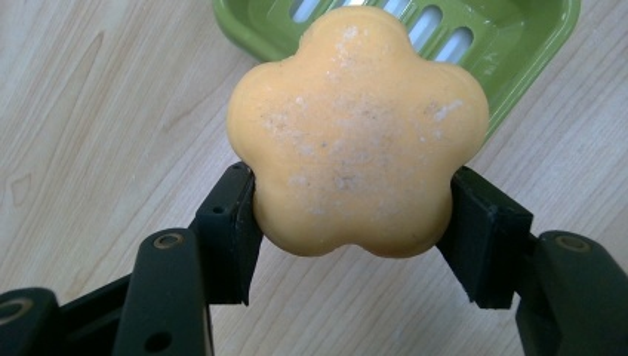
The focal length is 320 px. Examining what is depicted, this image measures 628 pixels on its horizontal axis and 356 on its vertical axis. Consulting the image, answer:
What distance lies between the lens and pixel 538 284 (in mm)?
63

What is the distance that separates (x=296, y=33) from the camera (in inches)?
6.01

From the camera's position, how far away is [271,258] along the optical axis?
17.4 centimetres

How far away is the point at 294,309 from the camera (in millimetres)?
176

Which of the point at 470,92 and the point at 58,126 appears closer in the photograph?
the point at 470,92

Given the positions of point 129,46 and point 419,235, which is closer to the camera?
point 419,235

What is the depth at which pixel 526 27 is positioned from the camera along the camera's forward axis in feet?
0.428

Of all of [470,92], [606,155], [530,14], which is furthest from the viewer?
[606,155]

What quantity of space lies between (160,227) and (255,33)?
0.117m

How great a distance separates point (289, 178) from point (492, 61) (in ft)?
0.396

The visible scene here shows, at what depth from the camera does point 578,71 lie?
152 millimetres

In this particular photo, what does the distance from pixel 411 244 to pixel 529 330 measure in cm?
3.0

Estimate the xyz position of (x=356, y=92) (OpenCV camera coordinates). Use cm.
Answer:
(0.8, -1.7, 6.3)

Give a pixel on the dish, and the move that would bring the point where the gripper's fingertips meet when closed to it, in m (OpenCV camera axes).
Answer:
[519,37], offset (0.075, -0.060, 0.021)

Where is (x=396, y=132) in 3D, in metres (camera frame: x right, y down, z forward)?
(0.016, -0.009, 0.064)

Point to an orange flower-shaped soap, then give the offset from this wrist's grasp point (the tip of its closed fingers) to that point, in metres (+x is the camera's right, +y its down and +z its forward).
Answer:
(357, 129), offset (-0.001, -0.011, -0.048)

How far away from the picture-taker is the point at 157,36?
16.8 centimetres

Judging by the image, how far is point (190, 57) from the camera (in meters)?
0.168

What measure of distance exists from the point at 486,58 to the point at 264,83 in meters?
0.119
